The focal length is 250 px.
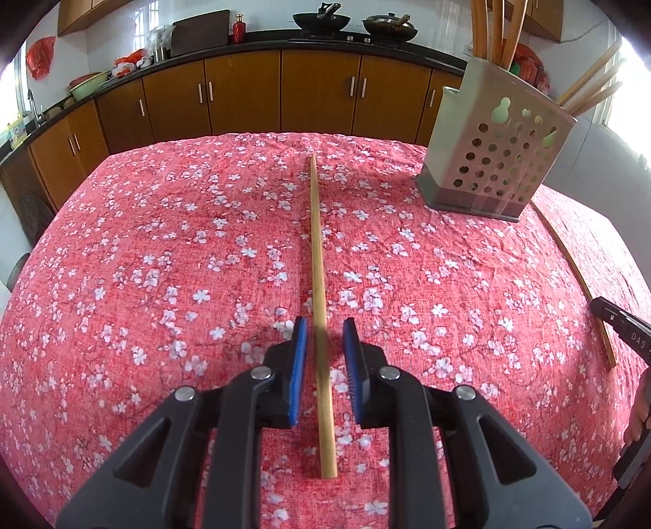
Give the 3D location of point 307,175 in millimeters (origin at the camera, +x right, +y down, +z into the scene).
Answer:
(-16, -85, 225)

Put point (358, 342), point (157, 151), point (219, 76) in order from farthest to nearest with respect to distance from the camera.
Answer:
point (219, 76), point (157, 151), point (358, 342)

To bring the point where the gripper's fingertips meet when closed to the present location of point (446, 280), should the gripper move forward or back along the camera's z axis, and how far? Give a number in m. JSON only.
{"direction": "forward", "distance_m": 0.028}

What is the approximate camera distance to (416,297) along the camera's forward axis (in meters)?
0.15

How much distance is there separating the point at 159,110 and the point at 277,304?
1443 mm

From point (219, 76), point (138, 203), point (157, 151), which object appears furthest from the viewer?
point (219, 76)

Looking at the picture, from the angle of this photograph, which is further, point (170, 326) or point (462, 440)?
point (170, 326)

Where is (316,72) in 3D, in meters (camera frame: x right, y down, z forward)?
(-0.039, -0.916, 0.924)

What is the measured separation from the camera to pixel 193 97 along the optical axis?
3.035 feet

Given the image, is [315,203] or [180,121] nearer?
[315,203]

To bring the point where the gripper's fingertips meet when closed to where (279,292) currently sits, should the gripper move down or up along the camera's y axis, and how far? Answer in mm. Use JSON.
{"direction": "up", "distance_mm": 19}

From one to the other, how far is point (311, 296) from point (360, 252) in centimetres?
4.8

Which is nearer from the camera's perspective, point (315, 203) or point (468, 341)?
point (468, 341)

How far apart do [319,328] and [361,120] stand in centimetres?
130.9

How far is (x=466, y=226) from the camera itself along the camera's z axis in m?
0.20

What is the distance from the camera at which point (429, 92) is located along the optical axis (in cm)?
99.9

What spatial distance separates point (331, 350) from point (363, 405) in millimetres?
57

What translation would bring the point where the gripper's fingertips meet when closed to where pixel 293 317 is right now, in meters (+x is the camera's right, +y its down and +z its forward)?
(-0.017, -0.007, 0.004)

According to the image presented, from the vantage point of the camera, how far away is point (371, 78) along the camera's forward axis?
0.96 m

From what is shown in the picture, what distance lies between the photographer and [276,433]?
95mm

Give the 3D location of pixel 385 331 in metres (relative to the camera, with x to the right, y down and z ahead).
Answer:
(0.033, 0.036, 0.133)

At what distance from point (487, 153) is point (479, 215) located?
70 millimetres

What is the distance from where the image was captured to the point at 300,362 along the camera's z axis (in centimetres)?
8.6

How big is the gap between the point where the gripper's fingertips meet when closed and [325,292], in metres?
0.02

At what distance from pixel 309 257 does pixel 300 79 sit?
118.7 cm

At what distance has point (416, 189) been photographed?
22.6 centimetres

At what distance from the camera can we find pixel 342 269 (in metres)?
0.16
